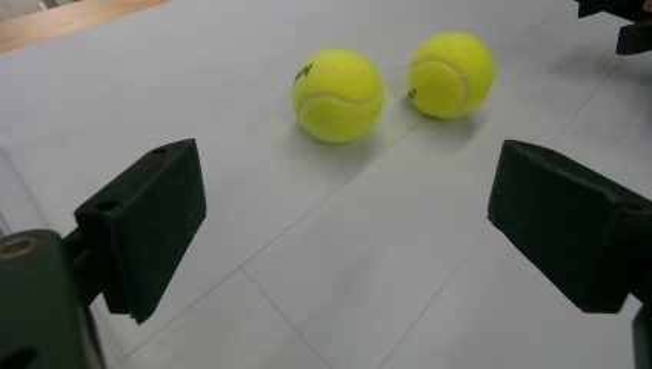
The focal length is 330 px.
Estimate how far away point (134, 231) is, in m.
0.066
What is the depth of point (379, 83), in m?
0.228
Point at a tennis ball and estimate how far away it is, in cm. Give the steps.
Location: (339, 94)
Edges: (338, 49), (338, 142)
Apparent size = 142 − 49 = 93 px
Actual size ≈ 6.1 cm
Distance = focal length × actual size / apparent size = 330 × 6.1 / 93 = 21.6 cm
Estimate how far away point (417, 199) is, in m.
0.235
